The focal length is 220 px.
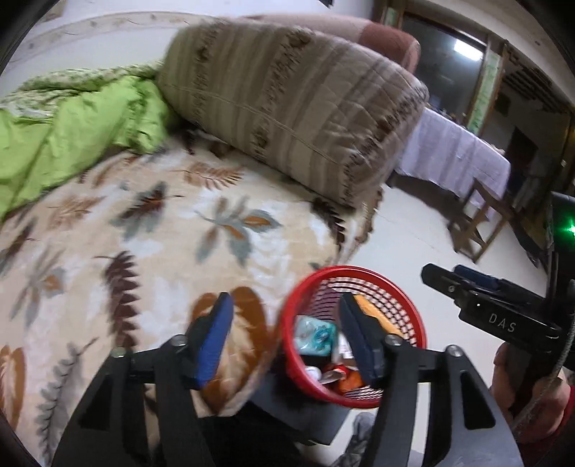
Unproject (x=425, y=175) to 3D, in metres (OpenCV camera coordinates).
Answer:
(1.121, -0.513, 1.478)

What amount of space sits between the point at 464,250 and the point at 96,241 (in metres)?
1.899

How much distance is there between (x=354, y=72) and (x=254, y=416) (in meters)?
0.631

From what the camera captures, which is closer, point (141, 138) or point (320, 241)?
point (320, 241)

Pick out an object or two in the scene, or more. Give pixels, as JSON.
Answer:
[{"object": "wooden chair", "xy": [477, 222]}]

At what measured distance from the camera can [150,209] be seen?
13.55 inches

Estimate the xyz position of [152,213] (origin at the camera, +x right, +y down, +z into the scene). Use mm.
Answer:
(-238, -45, 338)

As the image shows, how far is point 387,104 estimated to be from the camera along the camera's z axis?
30.2 centimetres

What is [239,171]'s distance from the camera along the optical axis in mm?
502

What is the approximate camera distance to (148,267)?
0.843 feet

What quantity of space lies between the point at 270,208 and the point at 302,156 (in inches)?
5.03

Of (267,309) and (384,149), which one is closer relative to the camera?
(267,309)

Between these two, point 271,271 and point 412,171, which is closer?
point 271,271

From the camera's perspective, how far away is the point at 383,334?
0.081 metres

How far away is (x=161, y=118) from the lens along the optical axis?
52.2 cm

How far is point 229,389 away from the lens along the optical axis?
199 millimetres

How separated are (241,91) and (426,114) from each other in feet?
4.905

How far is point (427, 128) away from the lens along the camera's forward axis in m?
1.259
